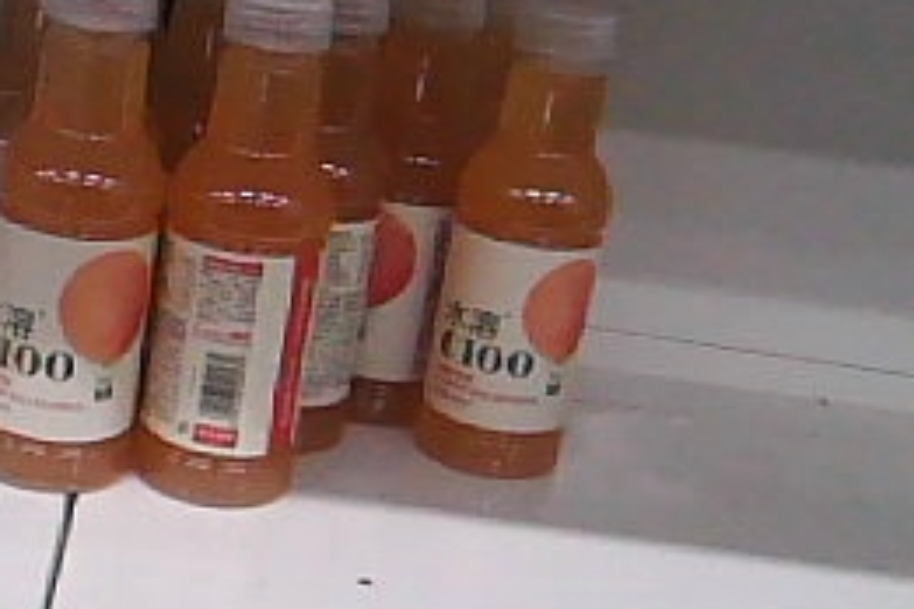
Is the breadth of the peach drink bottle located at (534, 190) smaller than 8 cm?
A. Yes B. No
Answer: A. Yes
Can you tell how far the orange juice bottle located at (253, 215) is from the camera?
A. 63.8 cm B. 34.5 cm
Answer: A. 63.8 cm
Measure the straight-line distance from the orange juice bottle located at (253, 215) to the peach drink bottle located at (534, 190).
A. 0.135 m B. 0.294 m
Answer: A. 0.135 m
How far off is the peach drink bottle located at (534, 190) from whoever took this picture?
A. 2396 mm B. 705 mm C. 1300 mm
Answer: B. 705 mm
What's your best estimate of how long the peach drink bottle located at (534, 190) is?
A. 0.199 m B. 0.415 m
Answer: A. 0.199 m
